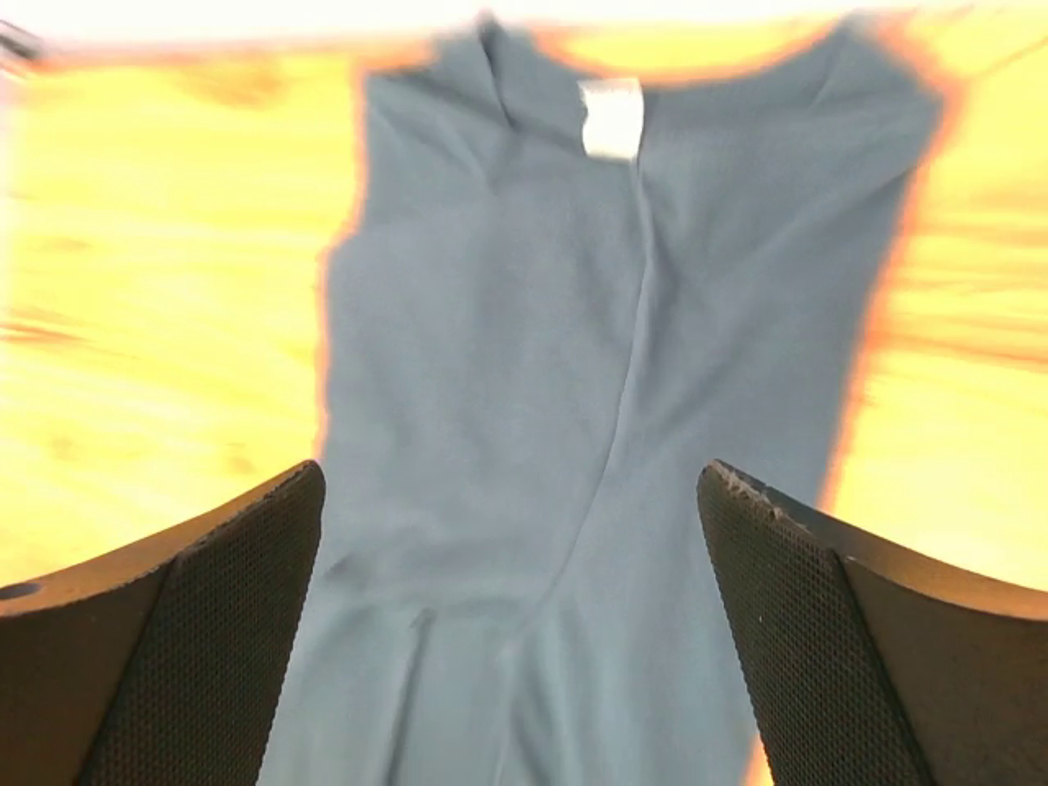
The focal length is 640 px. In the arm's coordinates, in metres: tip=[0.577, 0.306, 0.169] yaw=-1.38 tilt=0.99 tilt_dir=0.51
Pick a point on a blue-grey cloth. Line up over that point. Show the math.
Blue-grey cloth: pixel (565, 328)
Spot straight below the gripper: (664, 449)
Gap right in the picture ≈ -0.047 m
Gap up in the picture ≈ 0.058 m
Picture right, in the arm's axes = (cos(yaw), sin(yaw)) = (cos(-1.38), sin(-1.38)) = (0.190, -0.982)
Picture up, in the arm's axes = (-sin(yaw), cos(yaw)) = (0.982, 0.190)
Move = gap right × picture right + gap up × picture up = -0.047 × (0.190, -0.982) + 0.058 × (0.982, 0.190) = (0.048, 0.057) m
Target = tip + move = (0.577, 0.306) + (0.048, 0.057) = (0.625, 0.363) m
Distance to move = √(0.048² + 0.057²) = 0.075 m
Lined up before the move (within 0.02 m)? 0.075 ≥ 0.02, so no
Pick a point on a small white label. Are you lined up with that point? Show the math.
Small white label: pixel (613, 126)
Spot straight below the gripper: (664, 449)
Gap right in the picture ≈ -0.021 m
Gap up in the picture ≈ 0.152 m
Picture right, in the arm's axes = (cos(yaw), sin(yaw)) = (cos(-1.38), sin(-1.38)) = (0.190, -0.982)
Picture up, in the arm's axes = (-sin(yaw), cos(yaw)) = (0.982, 0.190)
Move = gap right × picture right + gap up × picture up = -0.021 × (0.190, -0.982) + 0.152 × (0.982, 0.190) = (0.145, 0.050) m
Target = tip + move = (0.577, 0.306) + (0.145, 0.050) = (0.722, 0.356) m
Distance to move = √(0.145² + 0.050²) = 0.153 m
Lined up (within 0.02 m)? 0.153 ≥ 0.02, so no
